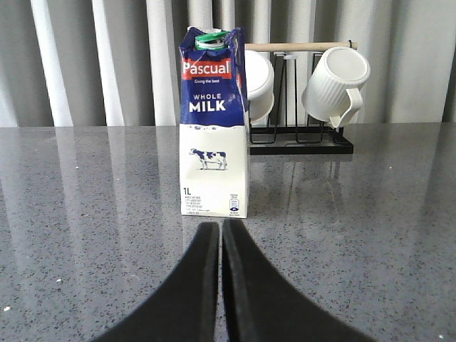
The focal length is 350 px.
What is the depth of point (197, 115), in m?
0.341
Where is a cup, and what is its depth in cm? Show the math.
Pixel: (331, 97)
Opposite edges: (322, 120), (355, 50)
Span in pixels = √((355 - 322)² + (120 - 50)²) = 77 px
Physical span ≈ 11.8 cm
Distance = focal length · physical span / span in pixels = 350 · 11.8 / 77 = 53.6 cm
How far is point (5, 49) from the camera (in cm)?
73.5
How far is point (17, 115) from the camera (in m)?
0.781
